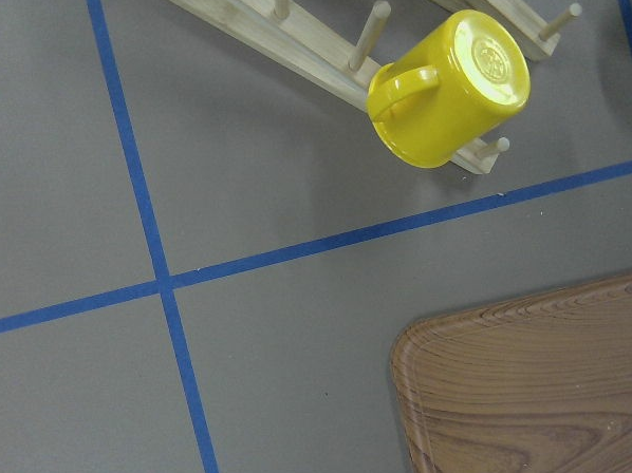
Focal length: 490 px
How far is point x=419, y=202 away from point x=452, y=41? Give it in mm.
About 138 mm.
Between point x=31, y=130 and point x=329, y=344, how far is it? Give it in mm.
About 270 mm.
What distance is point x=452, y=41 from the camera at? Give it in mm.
About 265 mm.
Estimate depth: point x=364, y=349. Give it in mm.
About 374 mm.
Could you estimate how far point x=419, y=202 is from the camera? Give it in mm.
About 379 mm.
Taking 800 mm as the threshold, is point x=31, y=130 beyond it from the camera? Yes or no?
No.
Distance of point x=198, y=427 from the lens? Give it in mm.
About 365 mm.
